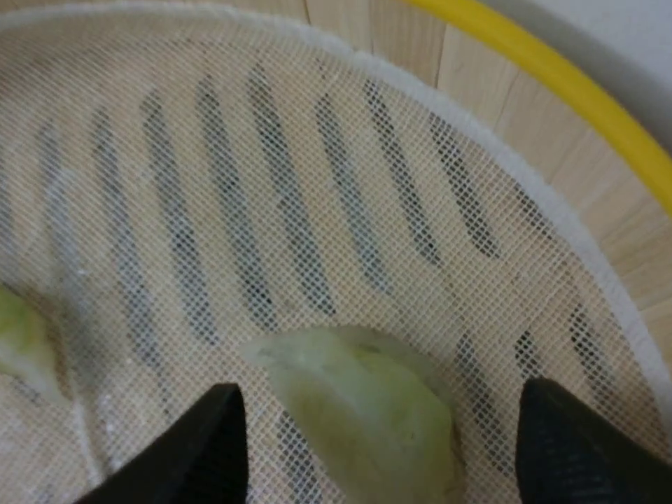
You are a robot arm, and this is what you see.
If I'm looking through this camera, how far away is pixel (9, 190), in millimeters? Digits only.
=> 151
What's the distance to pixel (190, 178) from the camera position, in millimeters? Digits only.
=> 151
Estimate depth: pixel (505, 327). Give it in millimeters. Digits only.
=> 135
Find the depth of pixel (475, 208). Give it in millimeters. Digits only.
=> 143
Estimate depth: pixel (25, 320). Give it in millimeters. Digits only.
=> 139
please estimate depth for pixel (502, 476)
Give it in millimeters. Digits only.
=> 127
